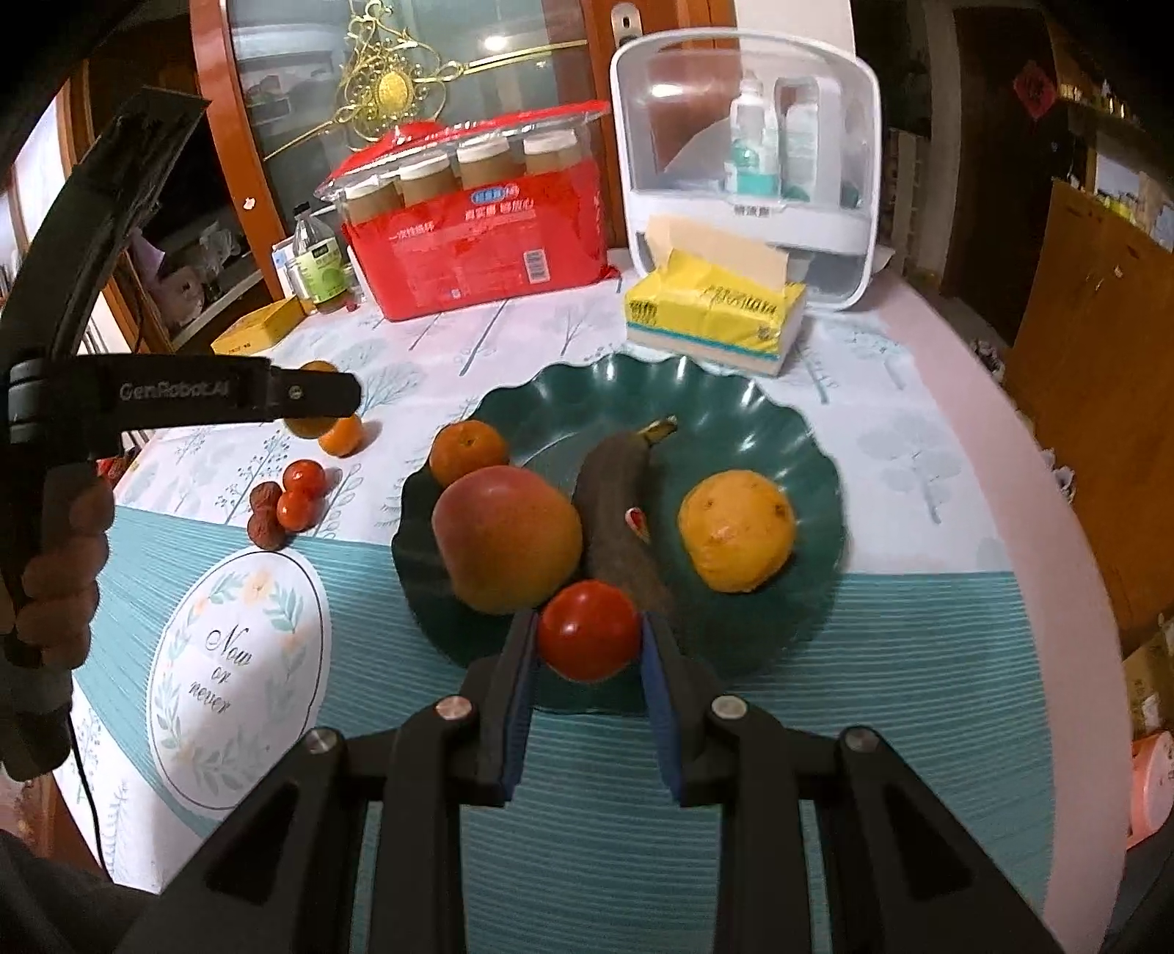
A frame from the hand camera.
Prompt: If motion from the yellow-orange citrus's position to the red-yellow apple's position continued one more equal step, would it end up to the left or right of the red-yellow apple?
Response: left

Prompt: If this photo were flipped left-to-right, would the yellow-orange citrus appear to the right or left of the red-yellow apple?
Response: left

Prompt: If a fog effect that thickens with distance were added to this image, which of the small red tomato @ (589,630) or the red-yellow apple would stay more clearly visible?
Response: the small red tomato

Prompt: Which would leave more of the scene visible when the robot holds it up to its camera, the small red tomato @ (589,630) or the yellow-orange citrus?
Response: the small red tomato

